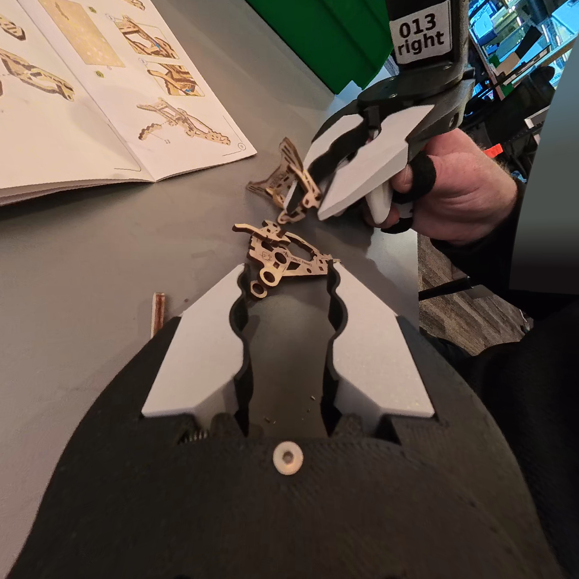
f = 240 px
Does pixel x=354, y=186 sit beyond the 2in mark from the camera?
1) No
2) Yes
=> 2
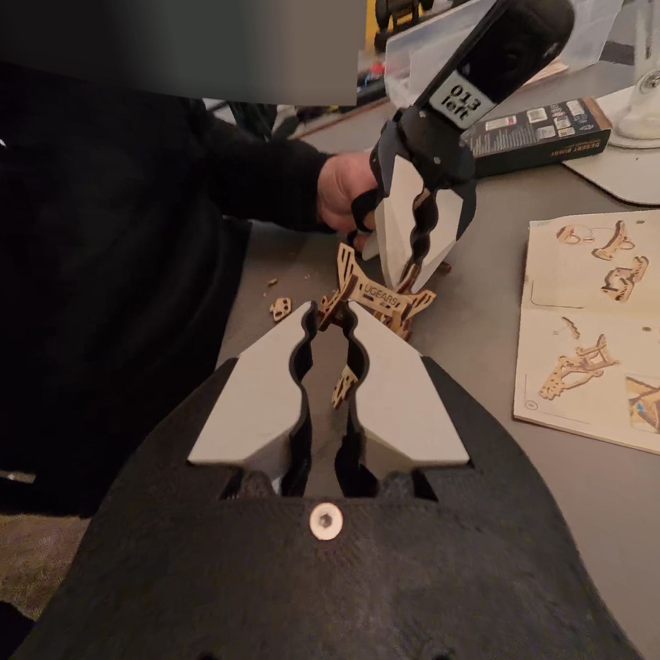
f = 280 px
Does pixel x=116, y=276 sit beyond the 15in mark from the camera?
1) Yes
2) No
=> 2
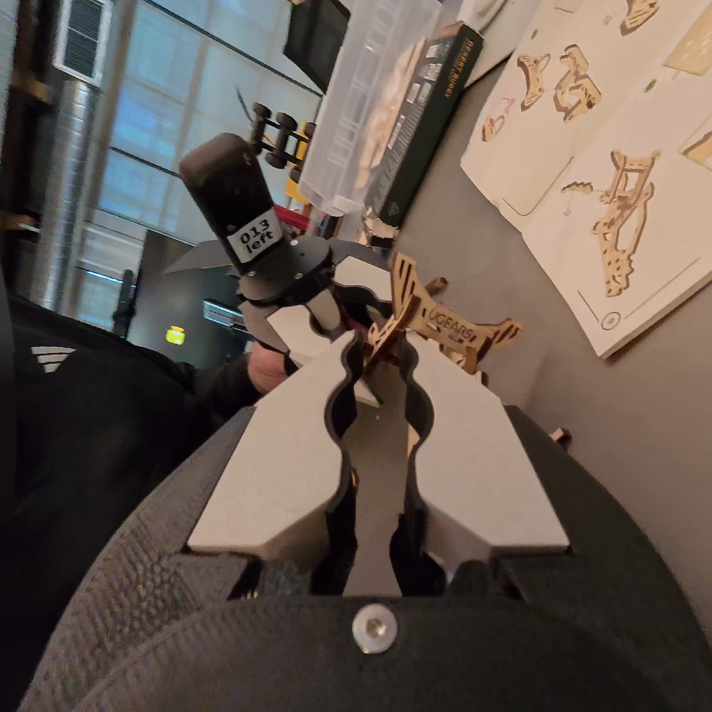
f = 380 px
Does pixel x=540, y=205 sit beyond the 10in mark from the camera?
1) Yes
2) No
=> 2
